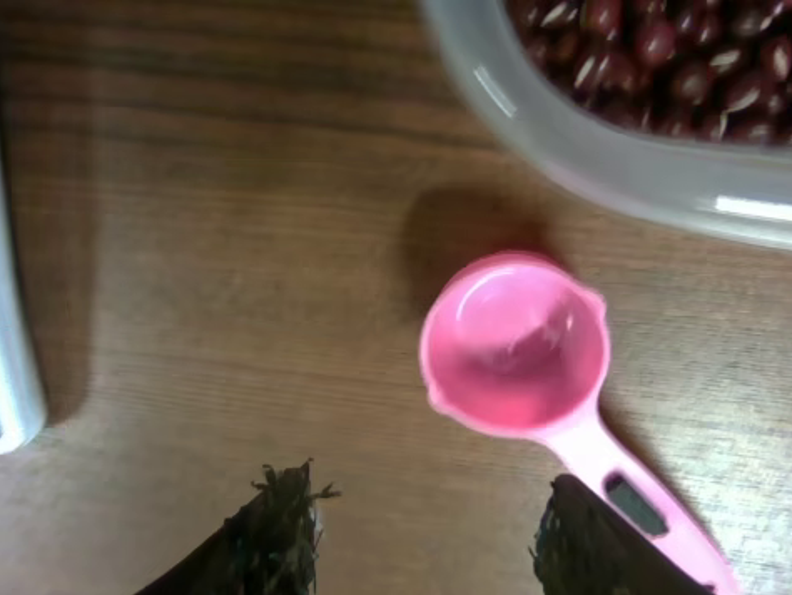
Input: Measured only along the gripper's pointing direction, how far away from the fingertips is the pink scoop cup at column 515, row 336?
Output: 66 millimeters more.
Input: How far is the pink scoop cup at column 515, row 336 laterally from where the fingertips are?
Output: Approximately 23 millimeters right.
